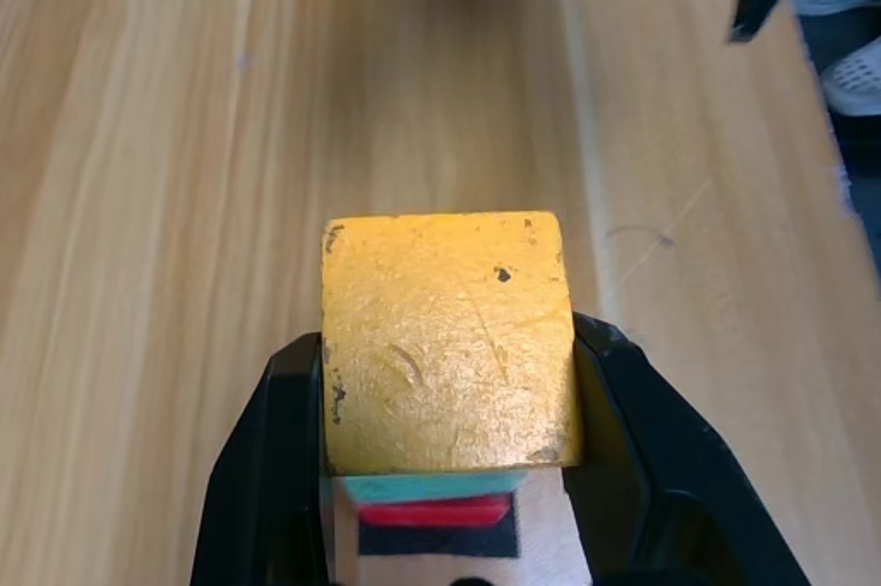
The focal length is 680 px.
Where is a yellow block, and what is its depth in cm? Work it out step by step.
Location: (446, 307)
Opposite edges: (444, 216), (453, 471)
Size in the image = √((453 - 444)² + (471 - 216)²) = 255 px
Physical size ≈ 4.0 cm
Depth = focal length × physical size / size in the image = 680 × 4.0 / 255 = 10.7 cm
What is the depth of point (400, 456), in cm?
9.6
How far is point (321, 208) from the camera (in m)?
0.26
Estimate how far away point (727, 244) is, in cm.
23.5
